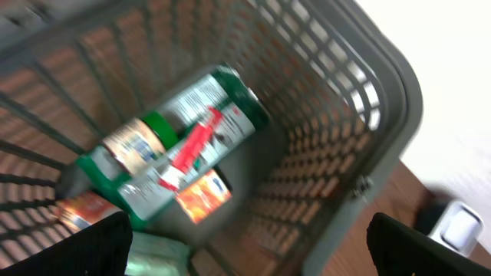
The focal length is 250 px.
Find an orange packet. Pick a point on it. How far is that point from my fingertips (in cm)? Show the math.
Where the fingertips would meet: pixel (244, 226), depth ≈ 9.5 cm
Orange packet: pixel (207, 194), depth ≈ 39.4 cm
Ahead = object depth − fingertip depth = 39.4 − 9.5 = 29.9 cm
Right of the fingertips ≈ -6.2 cm
Down from the fingertips ≈ 5.5 cm
Straight-line distance = √(ahead² + right² + down²) = √(29.9² + (-6.2)² + 5.5²) = 31.0 cm
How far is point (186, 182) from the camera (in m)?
0.408
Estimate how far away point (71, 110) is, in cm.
27.8
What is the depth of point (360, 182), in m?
0.230
